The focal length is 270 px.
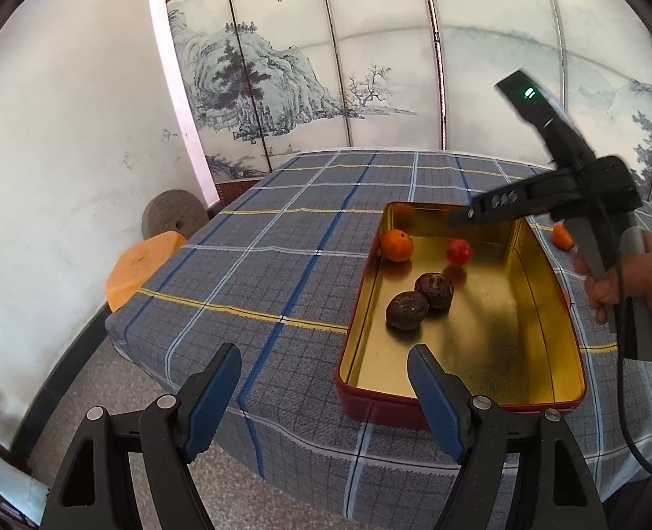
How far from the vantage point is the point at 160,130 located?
1.283 meters

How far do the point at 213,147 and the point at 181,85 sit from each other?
49.2 centimetres

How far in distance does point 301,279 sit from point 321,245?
0.218 ft

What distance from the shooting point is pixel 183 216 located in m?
1.467

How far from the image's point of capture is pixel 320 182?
1.707 ft

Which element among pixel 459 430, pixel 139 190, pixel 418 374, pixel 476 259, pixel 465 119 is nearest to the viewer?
pixel 459 430

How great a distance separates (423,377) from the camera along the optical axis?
0.302 feet

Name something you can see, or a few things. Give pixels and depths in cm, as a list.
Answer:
- plaid tablecloth [278, 241]: 36.7 cm
- painted screen [278, 78]: 109.2 cm

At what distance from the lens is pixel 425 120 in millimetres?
883

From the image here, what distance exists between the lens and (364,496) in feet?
0.452

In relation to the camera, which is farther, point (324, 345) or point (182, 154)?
point (182, 154)

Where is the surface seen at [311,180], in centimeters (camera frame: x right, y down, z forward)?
(-2.9, -17.4, 53.6)

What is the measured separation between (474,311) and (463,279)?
4.4 cm

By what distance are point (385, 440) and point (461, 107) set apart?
40.25 inches

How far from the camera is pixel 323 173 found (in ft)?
1.838

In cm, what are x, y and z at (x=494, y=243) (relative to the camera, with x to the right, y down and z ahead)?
(21.2, -2.8, 29.2)

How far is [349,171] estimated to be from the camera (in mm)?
547

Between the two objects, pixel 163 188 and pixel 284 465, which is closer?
pixel 284 465
